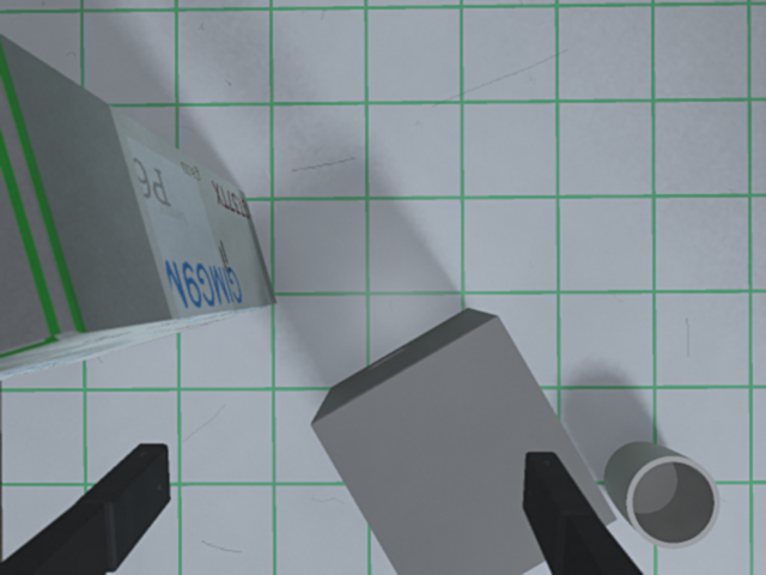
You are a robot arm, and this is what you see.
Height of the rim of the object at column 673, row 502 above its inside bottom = 2.0 centimeters
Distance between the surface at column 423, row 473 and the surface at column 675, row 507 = 11.2 centimeters
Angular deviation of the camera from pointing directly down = 1 deg
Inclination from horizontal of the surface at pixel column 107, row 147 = 90 deg
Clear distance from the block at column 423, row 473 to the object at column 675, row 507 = 1.7 centimeters
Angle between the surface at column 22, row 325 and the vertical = 90 deg
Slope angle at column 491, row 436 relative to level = 0 deg
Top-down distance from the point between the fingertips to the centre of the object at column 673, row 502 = 11.2 centimeters
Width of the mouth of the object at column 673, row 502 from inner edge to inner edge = 2.8 centimeters
